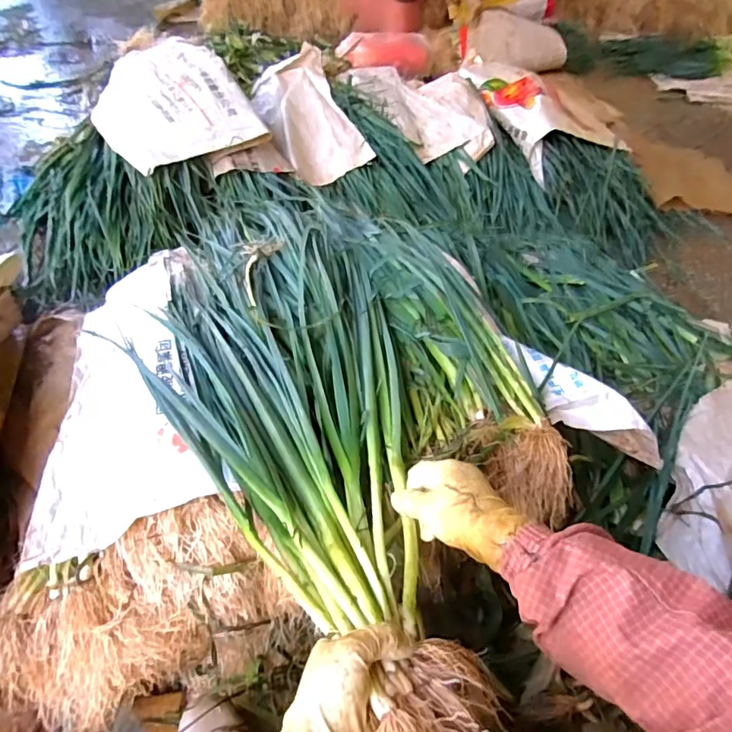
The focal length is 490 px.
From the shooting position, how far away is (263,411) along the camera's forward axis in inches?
22.64

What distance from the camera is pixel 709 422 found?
0.837 metres

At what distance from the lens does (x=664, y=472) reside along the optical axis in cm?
76.3

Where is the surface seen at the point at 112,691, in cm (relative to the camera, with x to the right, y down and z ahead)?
(-28.8, 36.8, 55.6)

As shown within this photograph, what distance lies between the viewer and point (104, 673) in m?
0.550

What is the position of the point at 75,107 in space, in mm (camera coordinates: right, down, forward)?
(-1087, -968, 1838)

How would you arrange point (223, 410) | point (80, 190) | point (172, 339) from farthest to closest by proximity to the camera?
point (80, 190)
point (172, 339)
point (223, 410)

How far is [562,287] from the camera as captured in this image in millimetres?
1060

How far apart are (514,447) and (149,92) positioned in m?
1.145

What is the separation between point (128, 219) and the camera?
108.3 cm

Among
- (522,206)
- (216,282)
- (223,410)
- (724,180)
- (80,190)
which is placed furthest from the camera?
(724,180)

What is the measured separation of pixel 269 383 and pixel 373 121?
1028 millimetres

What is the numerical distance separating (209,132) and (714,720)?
4.015ft

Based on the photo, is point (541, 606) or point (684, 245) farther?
point (684, 245)

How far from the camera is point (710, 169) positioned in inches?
69.22

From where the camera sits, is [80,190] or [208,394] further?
[80,190]

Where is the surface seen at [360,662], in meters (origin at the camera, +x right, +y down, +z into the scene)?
(-0.004, 0.202, 0.334)

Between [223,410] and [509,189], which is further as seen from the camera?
[509,189]

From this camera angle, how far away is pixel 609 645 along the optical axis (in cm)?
30.0

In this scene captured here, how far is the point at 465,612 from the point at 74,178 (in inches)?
49.53

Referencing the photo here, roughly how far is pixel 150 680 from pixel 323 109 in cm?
132.6

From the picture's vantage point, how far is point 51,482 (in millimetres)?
590

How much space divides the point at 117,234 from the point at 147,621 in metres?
0.826
